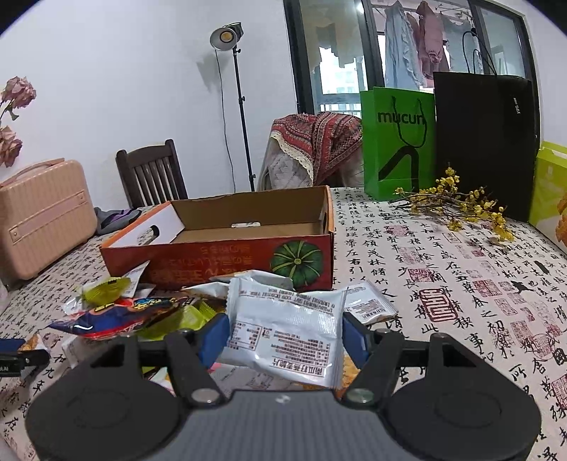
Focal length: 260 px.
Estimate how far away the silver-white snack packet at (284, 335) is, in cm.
12.9
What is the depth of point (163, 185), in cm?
113.7
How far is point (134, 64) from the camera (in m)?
0.83
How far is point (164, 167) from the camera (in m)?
1.14
